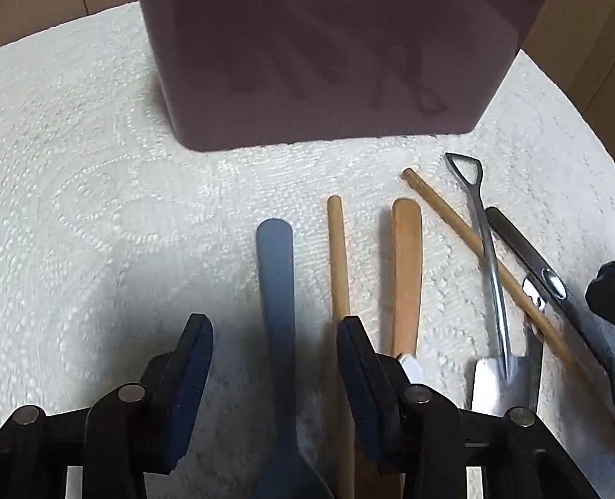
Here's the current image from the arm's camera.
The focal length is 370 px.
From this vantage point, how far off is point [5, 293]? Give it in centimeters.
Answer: Roughly 12.4 cm.
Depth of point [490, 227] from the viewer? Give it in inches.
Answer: Approximately 6.7 in.
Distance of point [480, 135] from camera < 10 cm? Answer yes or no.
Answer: no
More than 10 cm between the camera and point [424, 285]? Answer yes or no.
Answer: yes
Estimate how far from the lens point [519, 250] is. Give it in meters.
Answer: About 0.164 m.
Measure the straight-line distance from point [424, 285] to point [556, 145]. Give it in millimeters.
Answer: Estimated: 167 mm.
